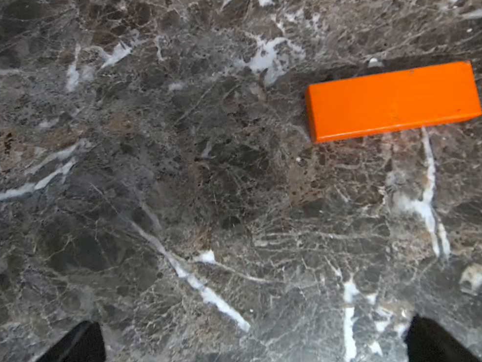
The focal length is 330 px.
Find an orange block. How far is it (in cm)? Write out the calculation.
Position in the image: (392, 101)
Edge pixels: (308, 114), (476, 89)
Apparent size = √((476 − 308)² + (114 − 89)²) = 170 px
Actual size ≈ 9.0 cm
Depth = focal length × actual size ÷ apparent size = 330 × 9.0 ÷ 170 = 17.5 cm
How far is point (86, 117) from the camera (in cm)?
19.4
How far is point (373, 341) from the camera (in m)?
0.17
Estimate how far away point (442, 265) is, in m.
0.18
